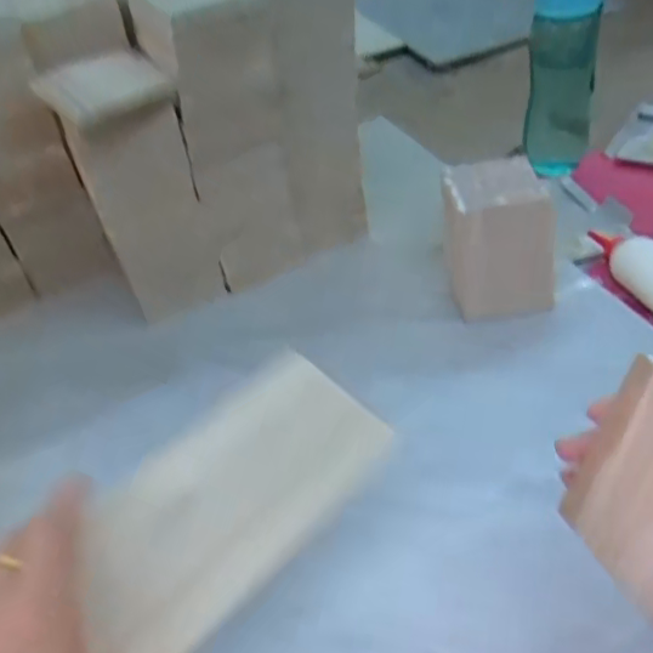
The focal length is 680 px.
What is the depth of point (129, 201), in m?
0.59
